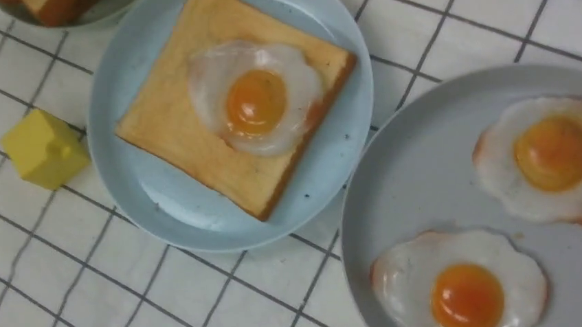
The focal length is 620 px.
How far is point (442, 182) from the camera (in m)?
0.357
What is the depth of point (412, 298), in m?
0.346
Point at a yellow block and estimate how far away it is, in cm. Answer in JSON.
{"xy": [45, 148], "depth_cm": 40.7}
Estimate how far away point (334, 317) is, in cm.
36.5
